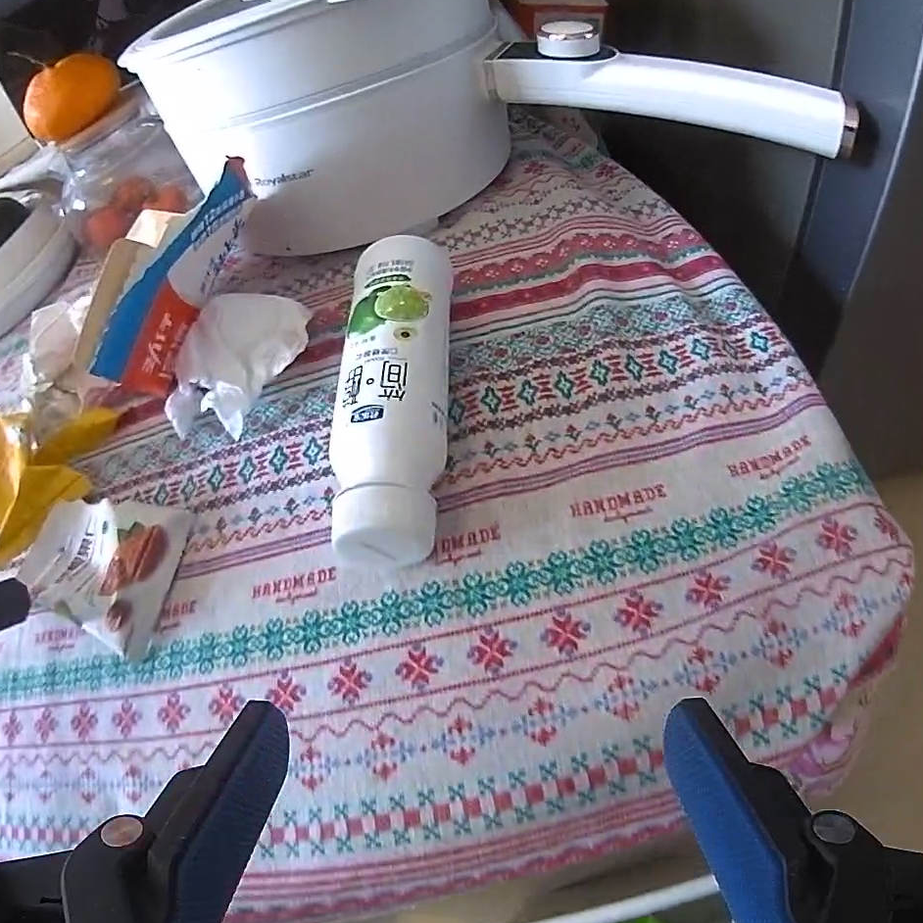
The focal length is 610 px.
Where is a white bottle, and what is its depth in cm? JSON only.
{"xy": [389, 411], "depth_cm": 22.4}
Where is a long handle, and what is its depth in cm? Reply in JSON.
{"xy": [738, 102], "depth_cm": 22.7}
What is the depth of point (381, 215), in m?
0.312
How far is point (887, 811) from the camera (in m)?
0.418
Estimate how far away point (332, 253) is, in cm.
34.8
